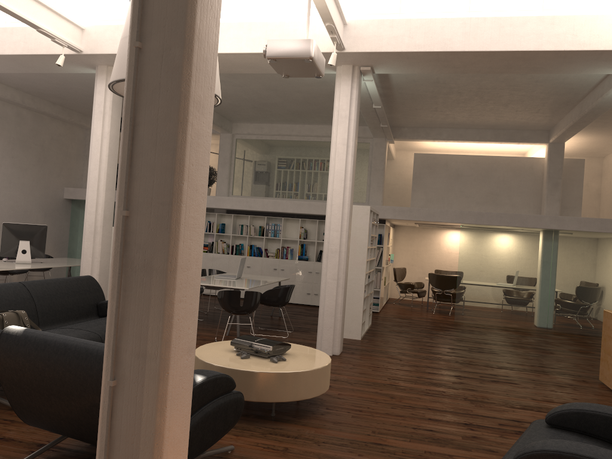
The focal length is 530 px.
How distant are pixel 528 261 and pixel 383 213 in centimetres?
397

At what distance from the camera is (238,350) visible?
20.8 ft

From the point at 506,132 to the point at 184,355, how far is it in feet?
44.3

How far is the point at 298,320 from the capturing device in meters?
12.6

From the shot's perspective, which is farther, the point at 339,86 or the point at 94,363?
the point at 339,86

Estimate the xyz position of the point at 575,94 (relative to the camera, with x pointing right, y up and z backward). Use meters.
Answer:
(5.58, 2.79, -10.97)

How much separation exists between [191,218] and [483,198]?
44.2ft

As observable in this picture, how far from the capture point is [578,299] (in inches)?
537

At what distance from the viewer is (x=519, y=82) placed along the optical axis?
10.4 meters

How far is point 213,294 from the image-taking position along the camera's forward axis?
53.2ft

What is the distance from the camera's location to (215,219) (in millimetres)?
16322

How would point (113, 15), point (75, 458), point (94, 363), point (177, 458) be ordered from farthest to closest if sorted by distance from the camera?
1. point (113, 15)
2. point (75, 458)
3. point (94, 363)
4. point (177, 458)

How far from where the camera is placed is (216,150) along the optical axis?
20760mm

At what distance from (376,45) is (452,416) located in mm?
5540

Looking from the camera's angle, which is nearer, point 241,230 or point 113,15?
point 113,15

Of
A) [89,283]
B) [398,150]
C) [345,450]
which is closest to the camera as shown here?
[345,450]

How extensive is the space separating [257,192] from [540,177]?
8.21 meters

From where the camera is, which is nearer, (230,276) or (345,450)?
(345,450)

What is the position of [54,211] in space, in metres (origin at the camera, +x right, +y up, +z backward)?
(-7.74, 0.54, -16.29)

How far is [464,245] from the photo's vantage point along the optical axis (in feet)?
46.9

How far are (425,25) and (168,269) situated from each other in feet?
22.2

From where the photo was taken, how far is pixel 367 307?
474 inches

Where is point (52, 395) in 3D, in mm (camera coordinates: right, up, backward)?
(-1870, -1222, -3906)
